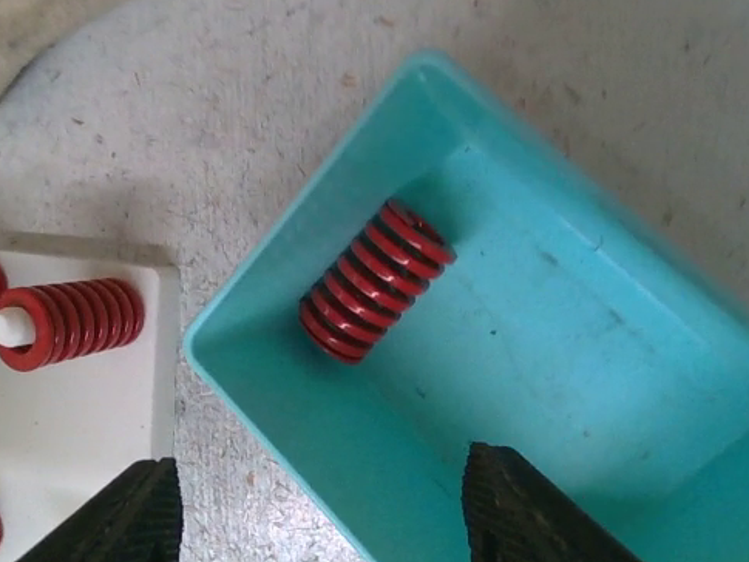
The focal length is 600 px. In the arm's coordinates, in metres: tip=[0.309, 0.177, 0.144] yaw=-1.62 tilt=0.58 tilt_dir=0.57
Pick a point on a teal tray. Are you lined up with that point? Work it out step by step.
Teal tray: at (573, 345)
Going straight down, the gripper lands at: (443, 364)
Offset right in the image ≈ 0.043 m
Offset up in the image ≈ 0.009 m
Image right, in the arm's axes = (cos(yaw), sin(yaw)) = (cos(-1.62), sin(-1.62)) = (-0.049, -0.999)
Image up, in the arm's axes = (-sin(yaw), cos(yaw)) = (0.999, -0.049)
Move = offset right × image right + offset up × image up = 0.043 × (-0.049, -0.999) + 0.009 × (0.999, -0.049) = (0.007, -0.043) m
New position = tip + move = (0.309, 0.177) + (0.007, -0.043) = (0.316, 0.134) m
Length of the move = √(0.007² + (-0.043)²) = 0.044 m
Lined up (within 0.02 m)? 0.044 ≥ 0.02, so no
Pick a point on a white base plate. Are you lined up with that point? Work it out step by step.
White base plate: at (48, 434)
Going straight down, the gripper lands at: (443, 364)
Offset right in the image ≈ -0.180 m
Offset up in the image ≈ -0.042 m
Image right, in the arm's axes = (cos(yaw), sin(yaw)) = (cos(-1.62), sin(-1.62)) = (-0.049, -0.999)
Image up, in the arm's axes = (-sin(yaw), cos(yaw)) = (0.999, -0.049)
Move = offset right × image right + offset up × image up = -0.180 × (-0.049, -0.999) + (-0.042) × (0.999, -0.049) = (-0.033, 0.182) m
New position = tip + move = (0.309, 0.177) + (-0.033, 0.182) = (0.276, 0.359) m
Length of the move = √((-0.033)² + 0.182²) = 0.185 m
Lined up (within 0.02 m)? 0.185 ≥ 0.02, so no
